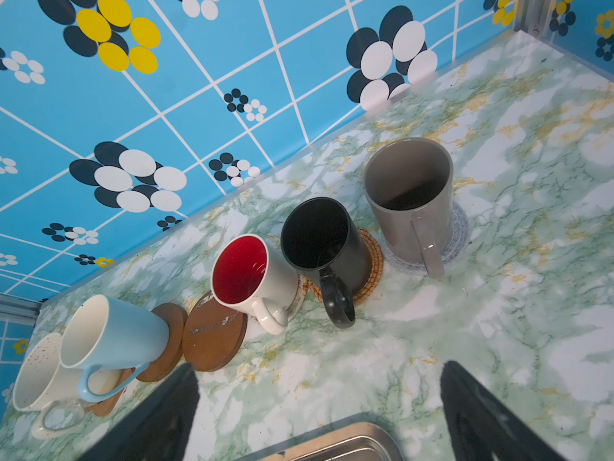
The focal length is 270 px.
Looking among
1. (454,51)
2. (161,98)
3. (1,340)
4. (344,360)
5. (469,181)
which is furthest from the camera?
(1,340)

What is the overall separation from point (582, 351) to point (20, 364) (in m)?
1.02

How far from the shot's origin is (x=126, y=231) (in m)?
0.60

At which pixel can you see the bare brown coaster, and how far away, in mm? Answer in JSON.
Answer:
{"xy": [214, 337], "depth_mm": 391}

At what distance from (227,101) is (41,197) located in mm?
378

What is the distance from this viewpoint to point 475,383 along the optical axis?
0.244 ft

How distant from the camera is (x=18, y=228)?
53.3 cm

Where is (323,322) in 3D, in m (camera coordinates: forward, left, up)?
(0.341, -0.022, -0.109)

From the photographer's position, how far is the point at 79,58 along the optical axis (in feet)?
1.18

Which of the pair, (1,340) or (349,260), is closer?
(349,260)

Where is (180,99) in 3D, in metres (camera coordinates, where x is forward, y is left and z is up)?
(0.421, 0.197, 0.194)

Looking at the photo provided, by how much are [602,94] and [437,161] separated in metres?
0.26

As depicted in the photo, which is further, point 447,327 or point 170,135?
point 170,135

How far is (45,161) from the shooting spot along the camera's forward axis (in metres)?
0.45

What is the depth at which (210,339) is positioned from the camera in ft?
1.28

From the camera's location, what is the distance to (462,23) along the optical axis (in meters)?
0.42

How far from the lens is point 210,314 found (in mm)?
411

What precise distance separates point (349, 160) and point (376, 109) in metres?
0.12
